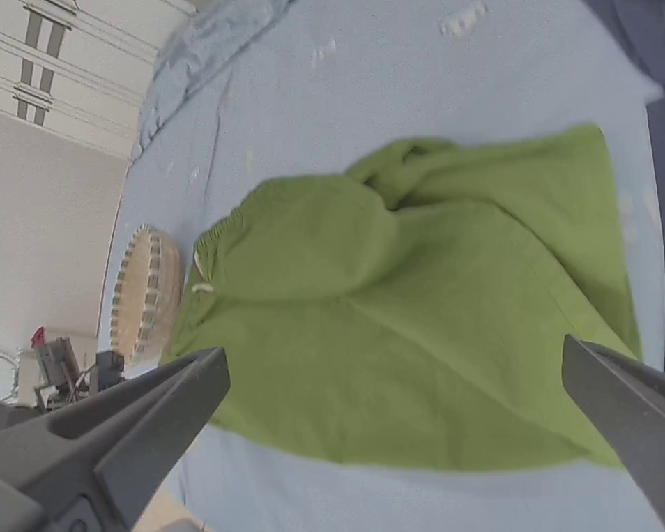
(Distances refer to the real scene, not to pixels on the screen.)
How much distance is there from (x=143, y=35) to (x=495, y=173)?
165.8 cm

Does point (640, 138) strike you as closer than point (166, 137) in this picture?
Yes

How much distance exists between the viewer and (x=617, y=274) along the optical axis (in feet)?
0.561

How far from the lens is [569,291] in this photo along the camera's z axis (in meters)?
0.186

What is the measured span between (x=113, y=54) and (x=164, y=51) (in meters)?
0.418

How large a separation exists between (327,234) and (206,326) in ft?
0.768

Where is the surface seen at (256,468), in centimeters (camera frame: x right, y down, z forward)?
(-9.2, 23.7, 41.3)

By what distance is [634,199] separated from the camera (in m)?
0.169

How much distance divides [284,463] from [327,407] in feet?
0.352

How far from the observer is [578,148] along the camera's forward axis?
19.0 cm

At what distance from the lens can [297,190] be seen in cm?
38.0

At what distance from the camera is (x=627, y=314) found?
0.167m

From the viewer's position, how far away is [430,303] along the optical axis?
10.02 inches

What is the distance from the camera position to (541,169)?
0.206 meters

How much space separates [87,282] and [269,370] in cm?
338.5

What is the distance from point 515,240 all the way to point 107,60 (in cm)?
190.2

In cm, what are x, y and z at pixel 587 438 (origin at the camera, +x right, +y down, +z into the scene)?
(13.7, 10.6, 17.1)

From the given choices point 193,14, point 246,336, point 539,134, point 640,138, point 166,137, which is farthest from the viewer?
point 193,14

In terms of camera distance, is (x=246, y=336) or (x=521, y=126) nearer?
(x=521, y=126)

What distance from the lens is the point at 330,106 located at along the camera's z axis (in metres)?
0.410

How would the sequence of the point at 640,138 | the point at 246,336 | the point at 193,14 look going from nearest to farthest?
the point at 640,138
the point at 246,336
the point at 193,14

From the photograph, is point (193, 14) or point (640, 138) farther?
point (193, 14)

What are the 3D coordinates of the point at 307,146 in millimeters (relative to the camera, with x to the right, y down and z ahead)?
(-33, -145, 430)
